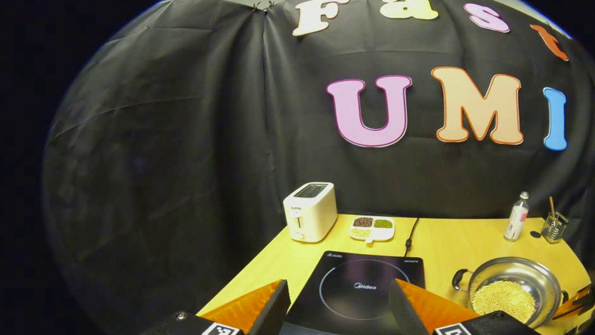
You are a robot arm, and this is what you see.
Comparing how far point column 433, row 158 and point column 347, row 110 are from the camera, the farther is point column 347, row 110.
Point column 501, row 138 lies at roughly 16.4 in from the camera.
Point column 371, row 297 is at a depth of 11.1 in.
The vector from point column 496, row 147 to point column 484, row 231 has a length of 13.6 in.
Along the camera's viewing axis, point column 484, row 231 is 17.1 in out.
The estimated depth of point column 394, row 196 from the camera is 26.2 in.
Point column 496, row 147 has a depth from the camera of 17.4 in.
